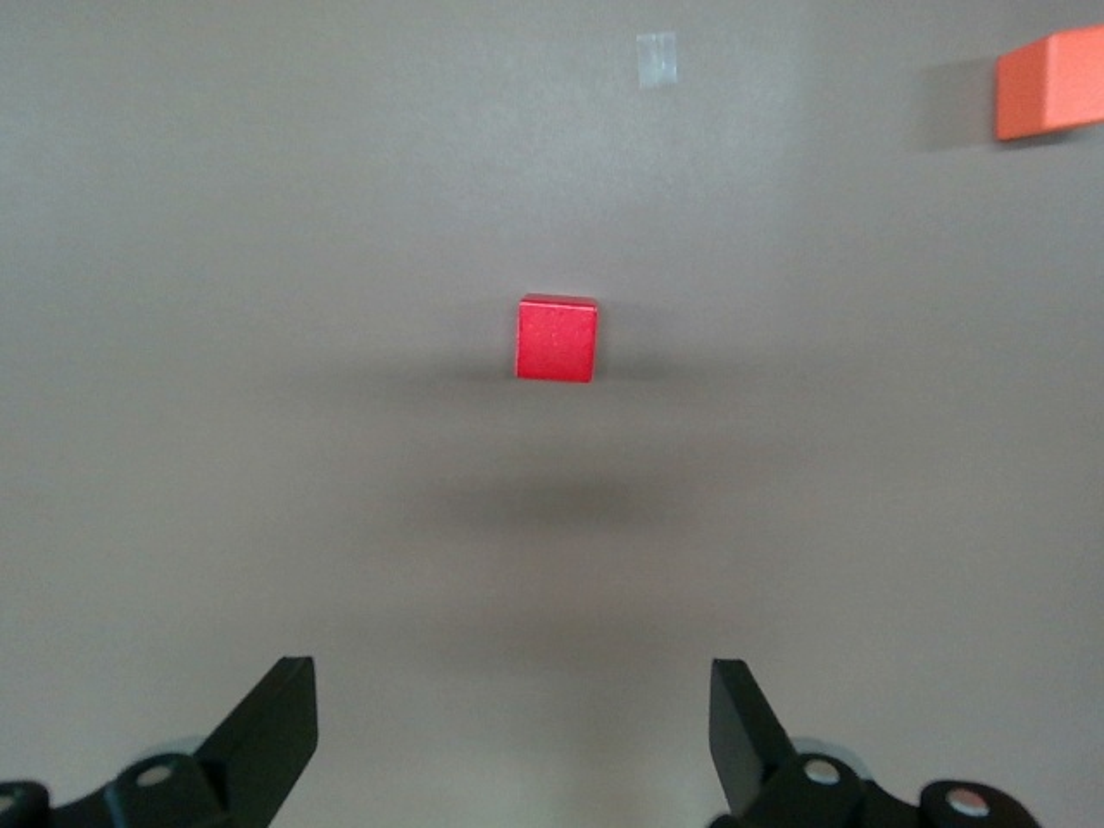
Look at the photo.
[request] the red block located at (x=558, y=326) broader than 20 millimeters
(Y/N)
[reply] Y
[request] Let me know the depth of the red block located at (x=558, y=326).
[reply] 413 millimeters or so.
